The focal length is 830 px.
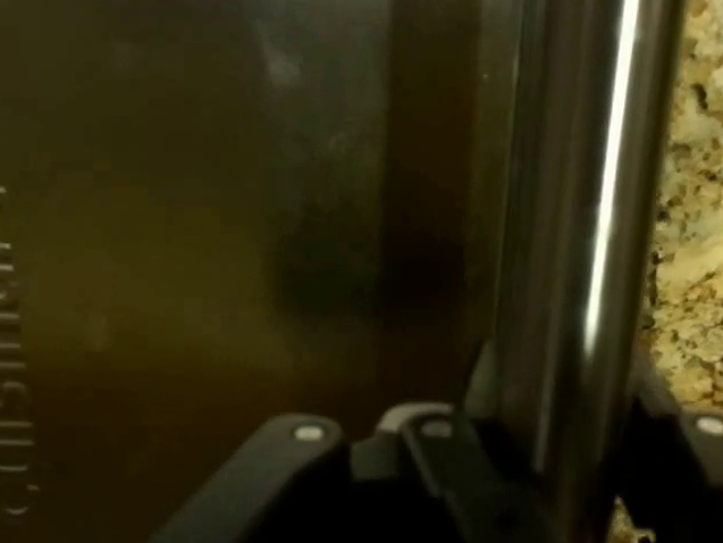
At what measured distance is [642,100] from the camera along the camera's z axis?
0.368 ft

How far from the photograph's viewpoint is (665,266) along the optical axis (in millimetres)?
319

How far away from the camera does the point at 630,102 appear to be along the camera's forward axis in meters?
0.112

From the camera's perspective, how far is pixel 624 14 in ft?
0.356

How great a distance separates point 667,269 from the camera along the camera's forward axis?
32.0 centimetres
